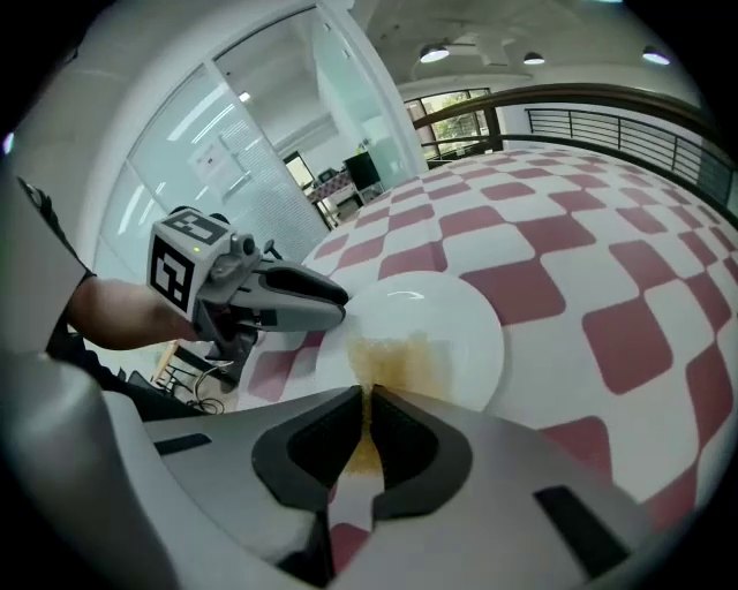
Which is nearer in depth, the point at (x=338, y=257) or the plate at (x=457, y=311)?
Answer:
Should be the plate at (x=457, y=311).
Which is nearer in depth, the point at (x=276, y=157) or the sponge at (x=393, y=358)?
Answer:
Should be the sponge at (x=393, y=358).
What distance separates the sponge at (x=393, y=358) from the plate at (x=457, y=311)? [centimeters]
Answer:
Roughly 6.4 centimeters.
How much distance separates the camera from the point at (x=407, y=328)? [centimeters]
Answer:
Maybe 14.5 centimeters.
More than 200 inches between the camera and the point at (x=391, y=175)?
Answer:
nope
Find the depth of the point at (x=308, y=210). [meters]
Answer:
Its depth is about 1.233 meters.
